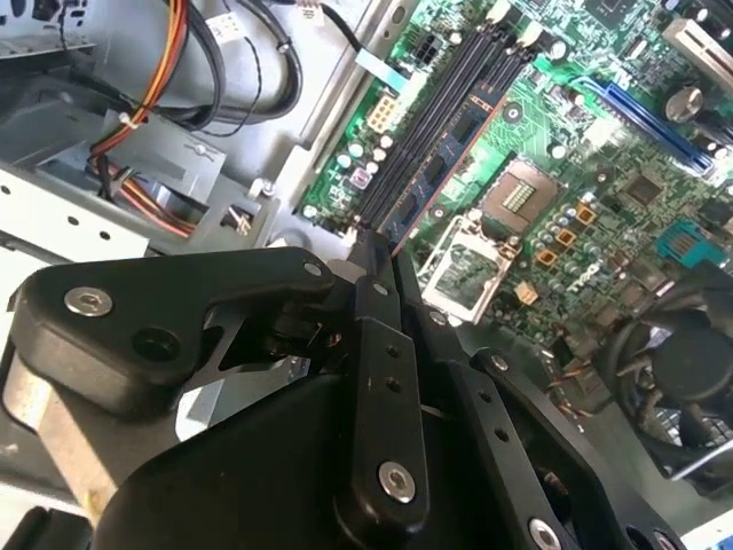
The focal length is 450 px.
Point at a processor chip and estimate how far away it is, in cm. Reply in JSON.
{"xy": [522, 191], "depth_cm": 29.3}
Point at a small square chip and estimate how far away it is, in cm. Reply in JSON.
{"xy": [643, 189], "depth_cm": 29.2}
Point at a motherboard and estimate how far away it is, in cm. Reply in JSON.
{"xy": [543, 160], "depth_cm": 28.4}
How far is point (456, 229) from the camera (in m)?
0.30
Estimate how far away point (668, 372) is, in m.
0.25
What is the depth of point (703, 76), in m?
0.26
